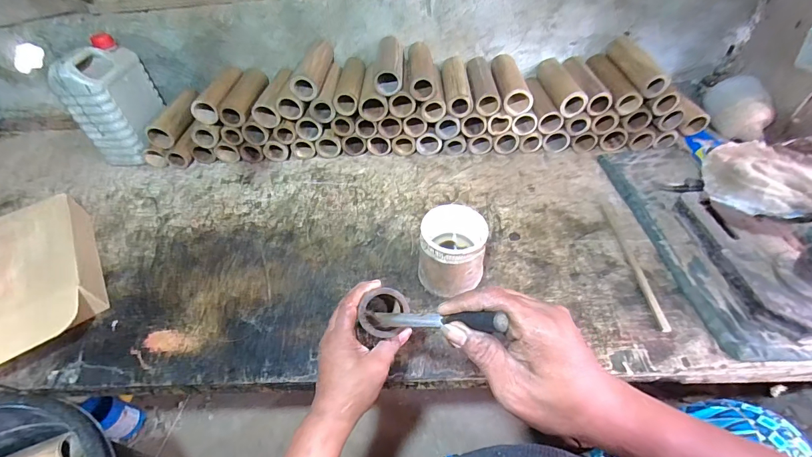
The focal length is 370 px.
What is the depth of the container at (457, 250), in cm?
57.5
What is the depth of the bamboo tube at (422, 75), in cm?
79.7
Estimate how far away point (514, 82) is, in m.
0.787
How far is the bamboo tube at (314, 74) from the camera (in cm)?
79.9
